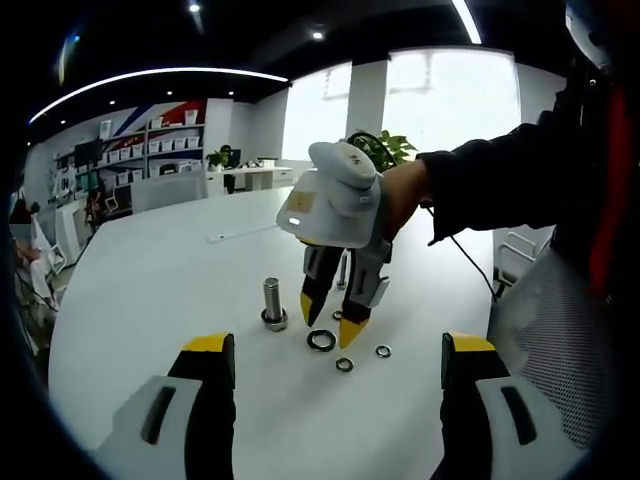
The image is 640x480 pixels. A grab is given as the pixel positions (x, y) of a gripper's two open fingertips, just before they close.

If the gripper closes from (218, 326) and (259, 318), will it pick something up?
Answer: No

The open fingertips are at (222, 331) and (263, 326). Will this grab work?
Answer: No

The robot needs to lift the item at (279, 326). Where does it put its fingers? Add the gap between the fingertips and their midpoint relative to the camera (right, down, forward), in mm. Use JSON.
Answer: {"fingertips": [[259, 303], [285, 302]], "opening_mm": 32, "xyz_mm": [-72, 70, 241]}

